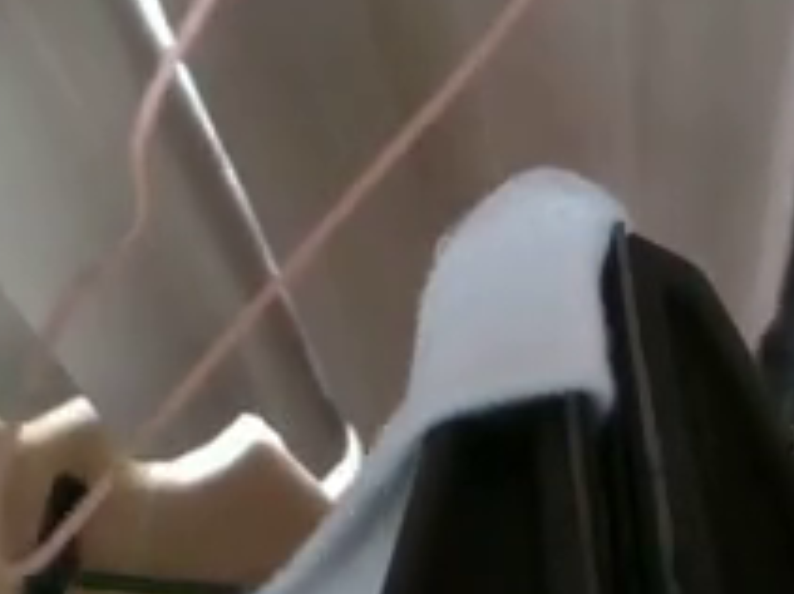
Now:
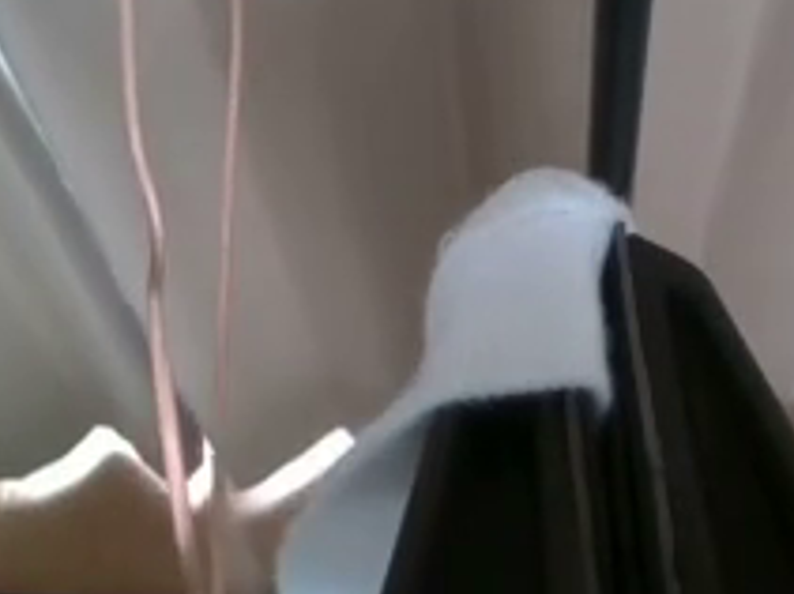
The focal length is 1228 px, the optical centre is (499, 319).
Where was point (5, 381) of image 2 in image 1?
[159, 367]
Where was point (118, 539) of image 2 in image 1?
[263, 526]
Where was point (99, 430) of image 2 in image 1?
[245, 417]
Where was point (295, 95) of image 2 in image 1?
[464, 97]
